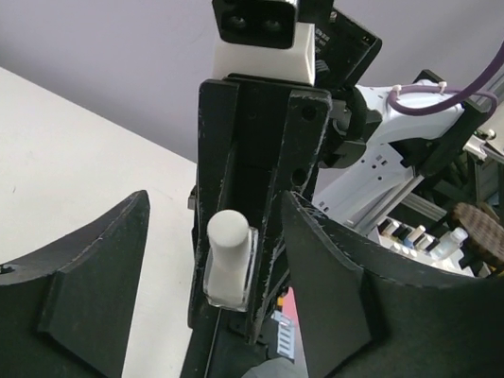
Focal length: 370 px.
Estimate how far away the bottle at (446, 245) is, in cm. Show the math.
Physical size ≈ 8.9 cm
Opposite edges: (434, 258), (463, 229)
Size in pixels = √((463 - 434)² + (258 - 229)²) = 41 px
Distance = focal length × physical size / size in pixels = 370 × 8.9 / 41 = 80.3 cm
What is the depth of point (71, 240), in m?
0.095
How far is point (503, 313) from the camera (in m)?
0.037
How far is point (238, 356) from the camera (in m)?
0.535
